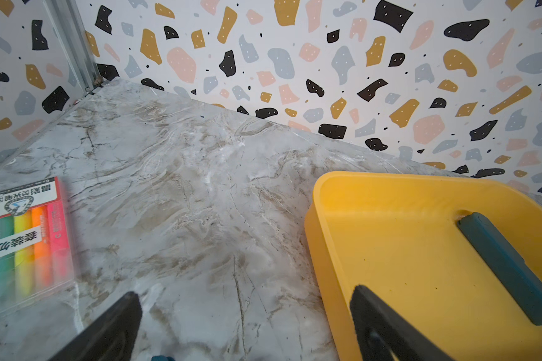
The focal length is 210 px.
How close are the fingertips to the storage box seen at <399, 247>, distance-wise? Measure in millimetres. 290 millimetres away.
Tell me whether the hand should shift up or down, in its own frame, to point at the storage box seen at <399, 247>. Go down.
